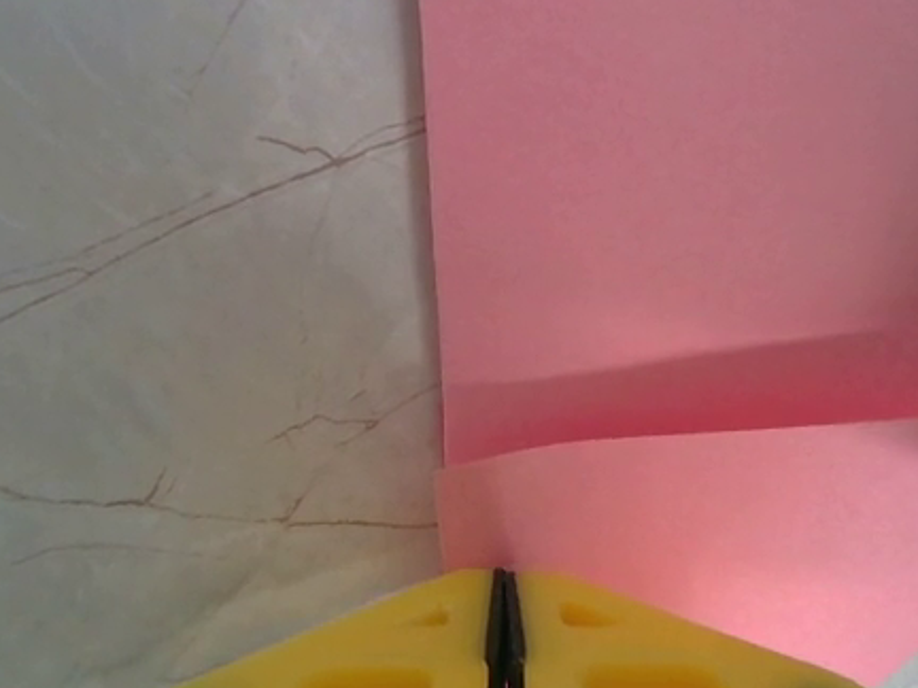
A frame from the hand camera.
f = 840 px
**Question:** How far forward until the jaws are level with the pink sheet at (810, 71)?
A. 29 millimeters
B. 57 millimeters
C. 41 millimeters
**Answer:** A. 29 millimeters

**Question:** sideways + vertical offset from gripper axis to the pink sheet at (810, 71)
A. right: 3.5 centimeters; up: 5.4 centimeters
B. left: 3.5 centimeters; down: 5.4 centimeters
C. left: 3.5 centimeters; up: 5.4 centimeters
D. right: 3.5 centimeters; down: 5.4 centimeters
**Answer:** A. right: 3.5 centimeters; up: 5.4 centimeters

